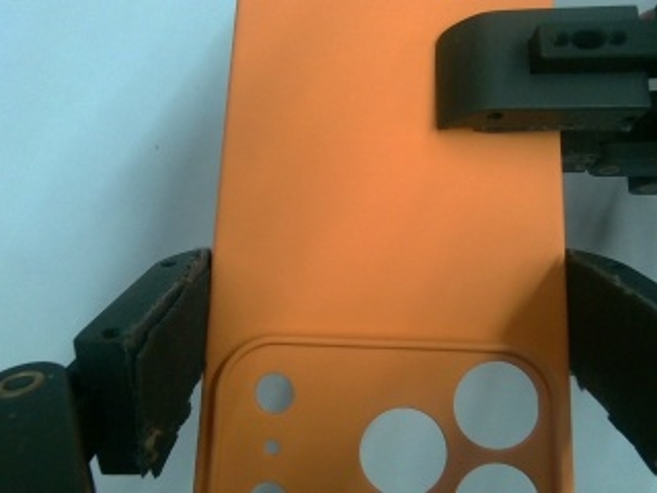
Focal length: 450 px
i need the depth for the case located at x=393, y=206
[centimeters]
Approx. 9.0 cm

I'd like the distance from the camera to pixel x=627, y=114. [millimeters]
Approx. 86 mm

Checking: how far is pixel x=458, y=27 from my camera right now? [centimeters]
Approx. 8.4 cm

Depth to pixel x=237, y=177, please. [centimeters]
Approx. 9.4 cm

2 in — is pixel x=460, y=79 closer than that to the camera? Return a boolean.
False

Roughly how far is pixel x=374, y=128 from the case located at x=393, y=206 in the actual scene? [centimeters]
Approx. 1.7 cm

